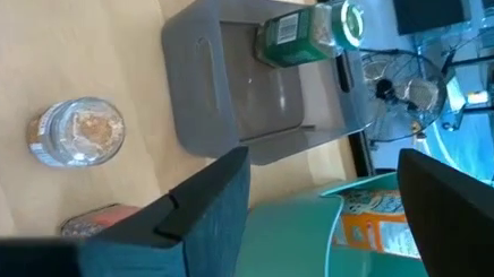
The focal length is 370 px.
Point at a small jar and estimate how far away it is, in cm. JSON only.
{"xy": [75, 133], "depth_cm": 19.9}
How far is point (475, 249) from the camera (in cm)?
7.0
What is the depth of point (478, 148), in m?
4.190
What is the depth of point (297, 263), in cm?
27.9
